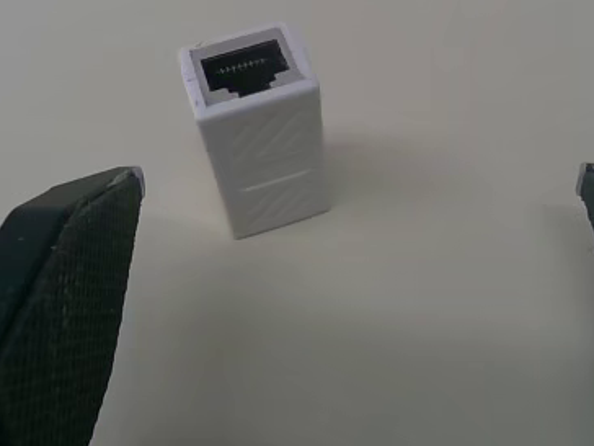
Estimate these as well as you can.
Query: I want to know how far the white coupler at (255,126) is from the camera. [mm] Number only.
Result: 101
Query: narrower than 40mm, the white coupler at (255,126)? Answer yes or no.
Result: yes
